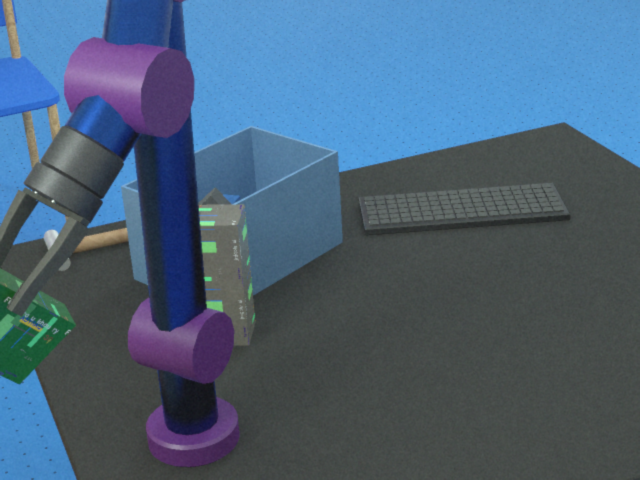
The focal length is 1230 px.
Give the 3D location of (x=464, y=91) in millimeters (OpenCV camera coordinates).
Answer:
(534, -548, 4538)

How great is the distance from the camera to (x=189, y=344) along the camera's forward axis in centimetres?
150.0

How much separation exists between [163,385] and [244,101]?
308.6 centimetres

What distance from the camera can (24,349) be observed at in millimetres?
1273

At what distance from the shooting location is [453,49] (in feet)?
16.270

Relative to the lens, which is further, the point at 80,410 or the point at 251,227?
the point at 251,227

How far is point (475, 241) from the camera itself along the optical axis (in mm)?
2089

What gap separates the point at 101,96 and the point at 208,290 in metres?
0.595

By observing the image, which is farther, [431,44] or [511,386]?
[431,44]

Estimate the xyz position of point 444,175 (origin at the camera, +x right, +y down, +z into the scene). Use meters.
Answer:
(0.236, -0.122, 2.331)

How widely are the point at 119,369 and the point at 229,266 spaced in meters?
0.223

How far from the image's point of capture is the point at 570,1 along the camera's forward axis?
5.441 meters

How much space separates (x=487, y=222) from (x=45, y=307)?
1.047 meters

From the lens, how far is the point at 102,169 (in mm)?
1245

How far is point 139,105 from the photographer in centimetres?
122.5

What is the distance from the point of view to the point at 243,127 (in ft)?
14.255

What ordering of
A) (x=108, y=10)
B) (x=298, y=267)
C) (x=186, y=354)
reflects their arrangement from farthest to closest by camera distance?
1. (x=298, y=267)
2. (x=186, y=354)
3. (x=108, y=10)
